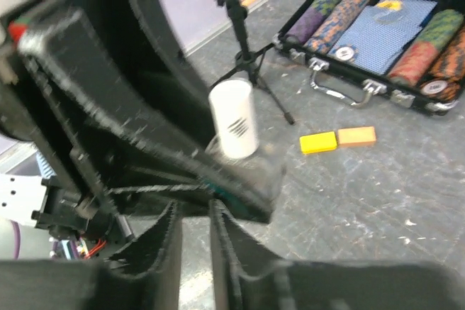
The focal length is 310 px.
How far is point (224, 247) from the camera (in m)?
0.087
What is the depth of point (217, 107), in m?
0.119
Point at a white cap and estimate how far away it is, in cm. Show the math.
Position in the image: (231, 93)
Opposite edges: (229, 79), (238, 159)
Span in the image = √((238 - 229)² + (159 - 79)²) = 81 px
Physical span ≈ 3.3 cm
Depth = focal length × physical span / span in the image = 310 × 3.3 / 81 = 12.6 cm
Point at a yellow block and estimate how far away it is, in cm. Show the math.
Position in the image: (321, 142)
Opposite edges: (300, 145), (336, 140)
Span in the image = √((336 - 300)² + (145 - 140)²) = 36 px
Physical span ≈ 5.3 cm
Depth = focal length × physical span / span in the image = 310 × 5.3 / 36 = 45.6 cm
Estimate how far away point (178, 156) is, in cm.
12.5
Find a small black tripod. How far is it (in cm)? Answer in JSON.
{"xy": [246, 58], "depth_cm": 49.7}
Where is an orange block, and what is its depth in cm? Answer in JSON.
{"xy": [354, 136], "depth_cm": 46.2}
